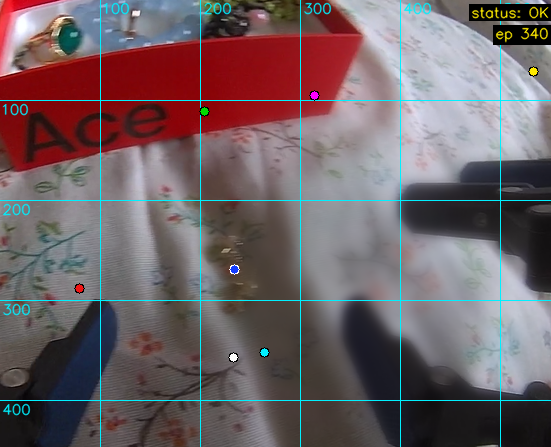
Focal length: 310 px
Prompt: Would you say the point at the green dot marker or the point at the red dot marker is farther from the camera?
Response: the point at the green dot marker

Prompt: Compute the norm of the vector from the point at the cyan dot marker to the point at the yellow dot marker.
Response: roughly 0.484 m

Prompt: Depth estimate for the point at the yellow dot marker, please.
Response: roughly 0.364 m

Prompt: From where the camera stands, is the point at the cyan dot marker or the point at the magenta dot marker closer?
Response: the point at the cyan dot marker

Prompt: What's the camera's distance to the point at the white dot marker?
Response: roughly 0.128 m

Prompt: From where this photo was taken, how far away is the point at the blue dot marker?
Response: roughly 0.149 m

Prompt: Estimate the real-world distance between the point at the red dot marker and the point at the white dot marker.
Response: roughly 0.064 m

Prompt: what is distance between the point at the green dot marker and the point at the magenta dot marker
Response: roughly 0.061 m

